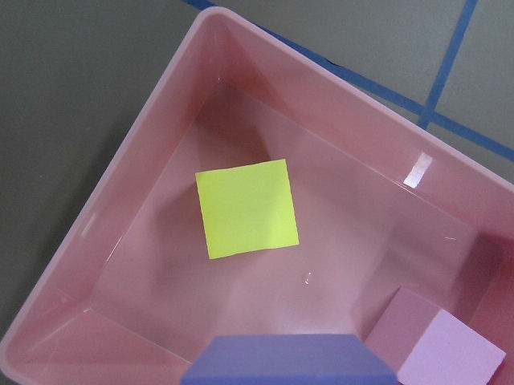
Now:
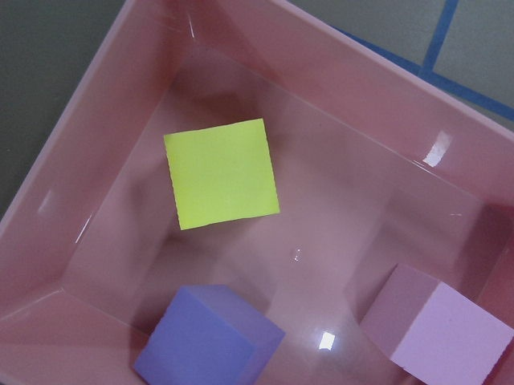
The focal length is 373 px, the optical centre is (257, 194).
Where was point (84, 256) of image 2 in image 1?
[111, 277]
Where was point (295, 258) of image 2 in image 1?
[306, 281]
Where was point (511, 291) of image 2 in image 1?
[501, 314]
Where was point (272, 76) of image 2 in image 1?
[290, 114]
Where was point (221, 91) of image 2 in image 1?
[241, 125]
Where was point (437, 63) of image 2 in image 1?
[438, 104]
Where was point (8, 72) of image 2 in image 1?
[42, 103]
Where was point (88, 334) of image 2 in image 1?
[118, 352]
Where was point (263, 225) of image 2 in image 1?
[277, 250]
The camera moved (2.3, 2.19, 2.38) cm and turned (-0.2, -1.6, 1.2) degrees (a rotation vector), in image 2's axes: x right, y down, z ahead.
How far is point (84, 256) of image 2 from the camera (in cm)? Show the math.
Same point in image 1: (111, 277)
Lens distortion: small
Corrected for the turn = (111, 277) rotated by (0.2, 1.6, -1.2) degrees = (125, 278)
Shift in x = 125 - 84 = 41 px
Pixels from centre = 125 - 257 = -132 px
Depth = (focal length * move right - pixels from centre * move ahead) / shift = (373 * 2.3 - (-132) * 2.38) / 41 = (857.9 - (-314.16)) / 41 = 1172.06 / 41 = 28.6 cm
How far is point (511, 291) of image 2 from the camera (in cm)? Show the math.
Same point in image 1: (501, 314)
Lens distortion: small
Corrected for the turn = (501, 314) rotated by (0.2, 1.6, -1.2) degrees = (518, 310)
Shift in y = 310 - 291 = 19 px
Pixels from centre = 310 - 194 = 116 px
Depth = (focal length * move down - pixels from centre * move ahead) / shift = (373 * 2.19 - 116 * 2.38) / 19 = (816.87 - 276.08) / 19 = 540.79 / 19 = 28.5 cm
